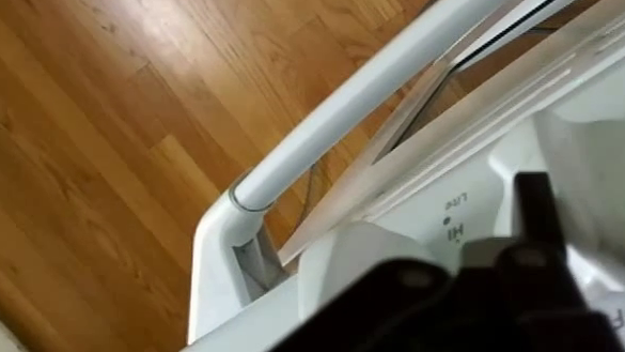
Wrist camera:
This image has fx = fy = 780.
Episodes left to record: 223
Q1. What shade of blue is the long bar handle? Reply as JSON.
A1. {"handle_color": "white", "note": "The handle is not blue."}

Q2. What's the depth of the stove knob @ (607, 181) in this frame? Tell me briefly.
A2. The stove knob @ (607, 181) is at a depth of 17 centimetres.

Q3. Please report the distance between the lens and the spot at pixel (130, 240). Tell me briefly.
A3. The depth of the spot at pixel (130, 240) is 154 centimetres.

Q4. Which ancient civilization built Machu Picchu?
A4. The Inca civilization built Machu Picchu.

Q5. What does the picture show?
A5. A close view from above of a white appliance with a bar handle and control knobs over a wooden floor, with dark gripper parts in the foreground.

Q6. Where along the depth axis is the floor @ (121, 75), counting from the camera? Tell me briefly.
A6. The distance between the lens and the floor @ (121, 75) is 139 centimetres.

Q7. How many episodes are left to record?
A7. 223 episodes

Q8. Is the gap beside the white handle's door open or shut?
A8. It looks slightly open.

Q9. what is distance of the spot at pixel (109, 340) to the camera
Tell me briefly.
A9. The spot at pixel (109, 340) has a depth from the camera of 168 centimetres.

